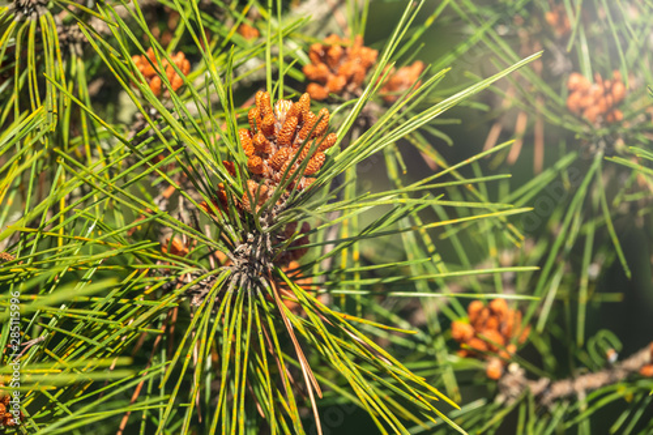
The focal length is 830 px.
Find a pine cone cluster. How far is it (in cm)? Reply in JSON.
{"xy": [280, 158], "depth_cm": 25.8}
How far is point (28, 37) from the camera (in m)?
0.295
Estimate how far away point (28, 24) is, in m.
0.291
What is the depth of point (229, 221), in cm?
26.7
